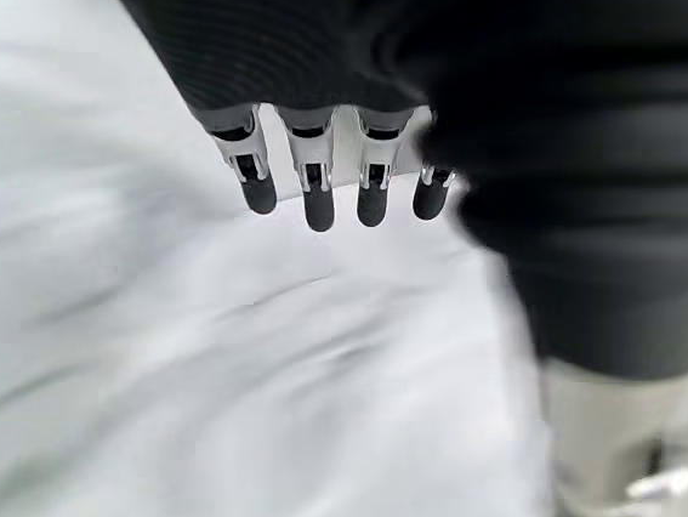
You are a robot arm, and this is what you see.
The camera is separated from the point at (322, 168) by 143 mm.
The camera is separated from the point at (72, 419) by 251 mm.
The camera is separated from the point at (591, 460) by 101 mm.
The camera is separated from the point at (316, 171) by 144 mm.
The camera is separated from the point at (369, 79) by 73 mm.
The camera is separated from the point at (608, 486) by 107 mm.
